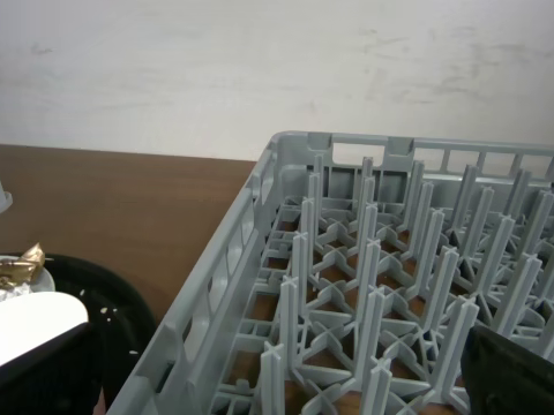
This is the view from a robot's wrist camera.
| the point at (216, 323) observed depth | 252 millimeters |
| distance camera to the point at (458, 288) | 350 millimeters |
| depth at the point at (488, 74) | 519 millimeters |
| 3D distance between the point at (242, 126) and the point at (488, 74) | 372 millimeters |
| depth to the point at (204, 334) | 235 millimeters |
| the point at (458, 288)–the point at (216, 323) distance | 233 millimeters |
| camera range to the point at (206, 196) | 536 millimeters |
| closest to lens, the point at (242, 126) or the point at (209, 307) | the point at (209, 307) |
